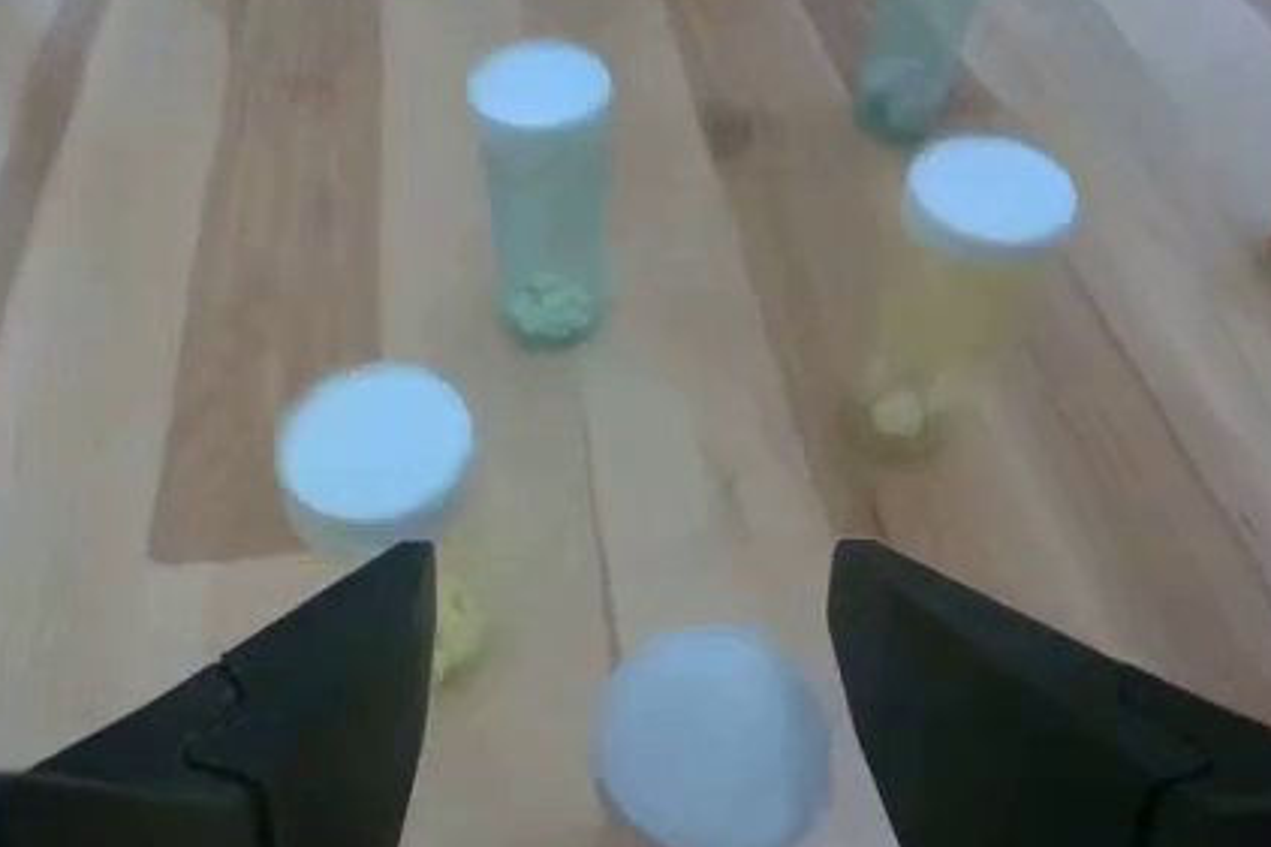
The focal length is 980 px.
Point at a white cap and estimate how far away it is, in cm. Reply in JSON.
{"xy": [992, 203], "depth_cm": 15.5}
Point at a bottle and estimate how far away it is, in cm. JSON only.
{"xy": [911, 100], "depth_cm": 25.2}
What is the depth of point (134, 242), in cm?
24.6
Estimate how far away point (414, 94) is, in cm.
28.0
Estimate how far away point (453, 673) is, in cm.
17.5
